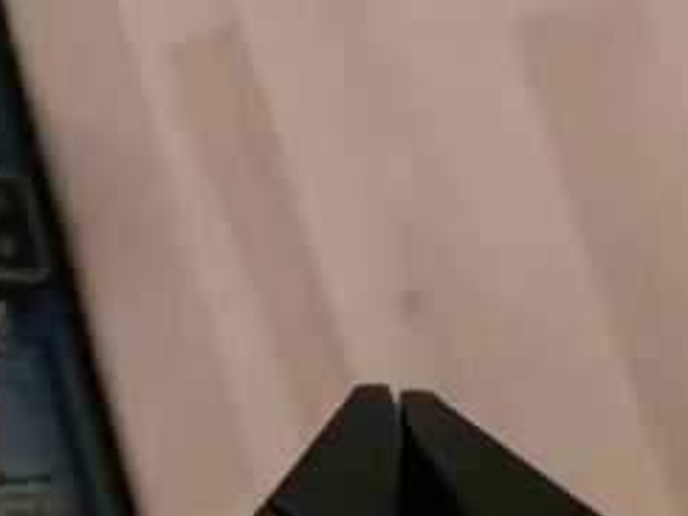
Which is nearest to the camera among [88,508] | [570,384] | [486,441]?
[486,441]

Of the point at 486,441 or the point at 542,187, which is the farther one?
the point at 542,187

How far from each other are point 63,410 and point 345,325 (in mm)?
117

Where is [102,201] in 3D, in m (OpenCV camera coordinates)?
(-0.097, -0.023, 0.365)

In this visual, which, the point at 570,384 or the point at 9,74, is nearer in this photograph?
the point at 570,384

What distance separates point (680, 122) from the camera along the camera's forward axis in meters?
0.320

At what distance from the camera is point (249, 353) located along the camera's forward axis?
0.346 meters

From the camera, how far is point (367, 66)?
346 mm

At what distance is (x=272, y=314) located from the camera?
34.5 cm

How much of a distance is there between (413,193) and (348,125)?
0.036 meters

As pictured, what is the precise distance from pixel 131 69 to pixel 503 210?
0.520 feet

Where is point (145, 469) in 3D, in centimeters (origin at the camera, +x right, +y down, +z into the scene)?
(-7.7, 8.2, 35.1)

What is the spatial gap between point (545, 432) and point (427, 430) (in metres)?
0.239

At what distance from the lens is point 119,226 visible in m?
0.362

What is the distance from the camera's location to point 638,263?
31.9 centimetres

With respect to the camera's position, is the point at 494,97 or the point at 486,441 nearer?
the point at 486,441

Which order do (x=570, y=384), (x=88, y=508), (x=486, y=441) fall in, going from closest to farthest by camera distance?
(x=486, y=441), (x=570, y=384), (x=88, y=508)

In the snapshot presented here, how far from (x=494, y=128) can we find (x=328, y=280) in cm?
8.2

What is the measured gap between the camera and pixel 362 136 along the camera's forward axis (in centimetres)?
34.4

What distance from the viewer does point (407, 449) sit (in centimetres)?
9.0

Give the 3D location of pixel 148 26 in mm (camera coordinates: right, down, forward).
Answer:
(-79, -93, 367)

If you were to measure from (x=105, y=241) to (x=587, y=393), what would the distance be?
19.2 centimetres

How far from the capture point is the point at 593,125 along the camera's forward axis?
0.326 metres
